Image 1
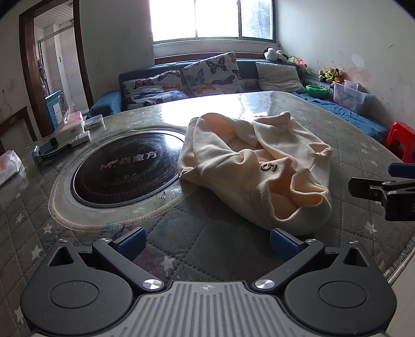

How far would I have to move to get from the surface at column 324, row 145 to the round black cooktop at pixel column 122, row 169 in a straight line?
around 365 millimeters
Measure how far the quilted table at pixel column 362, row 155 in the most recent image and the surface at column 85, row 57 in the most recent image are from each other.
around 2427 millimeters
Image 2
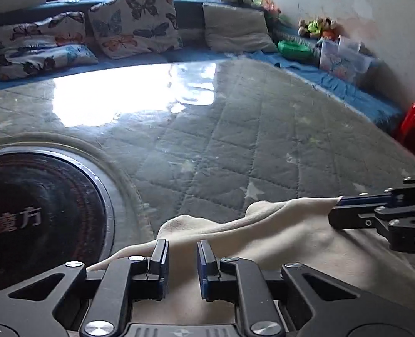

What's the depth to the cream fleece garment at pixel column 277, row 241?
around 194 millimeters
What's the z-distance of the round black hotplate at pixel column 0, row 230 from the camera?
around 195 millimeters
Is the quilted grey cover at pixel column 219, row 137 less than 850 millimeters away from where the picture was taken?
yes
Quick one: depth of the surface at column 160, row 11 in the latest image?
around 1761 millimeters
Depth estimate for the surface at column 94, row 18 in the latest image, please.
around 1587 millimeters
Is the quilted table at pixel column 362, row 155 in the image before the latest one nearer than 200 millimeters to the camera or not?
no
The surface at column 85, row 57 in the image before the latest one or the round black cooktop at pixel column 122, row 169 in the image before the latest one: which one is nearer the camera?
the round black cooktop at pixel column 122, row 169 in the image before the latest one
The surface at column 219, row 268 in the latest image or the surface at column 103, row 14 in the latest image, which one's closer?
the surface at column 219, row 268 in the latest image
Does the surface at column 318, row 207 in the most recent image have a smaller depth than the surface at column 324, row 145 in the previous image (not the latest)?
yes
